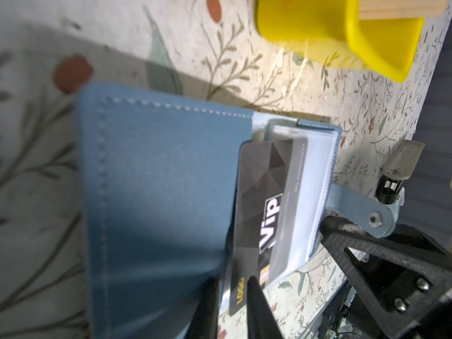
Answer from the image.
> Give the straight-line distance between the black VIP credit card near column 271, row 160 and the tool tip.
0.061 meters.
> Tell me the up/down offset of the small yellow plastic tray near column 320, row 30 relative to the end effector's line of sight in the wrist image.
0.098 meters up.
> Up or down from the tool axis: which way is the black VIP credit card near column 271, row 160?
Up.
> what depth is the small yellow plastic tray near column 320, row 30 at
0.062 meters.
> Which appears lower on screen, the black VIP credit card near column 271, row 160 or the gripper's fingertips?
The gripper's fingertips.
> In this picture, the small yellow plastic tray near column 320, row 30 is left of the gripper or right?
Right.
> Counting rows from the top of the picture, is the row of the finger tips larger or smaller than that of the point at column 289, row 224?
Larger.
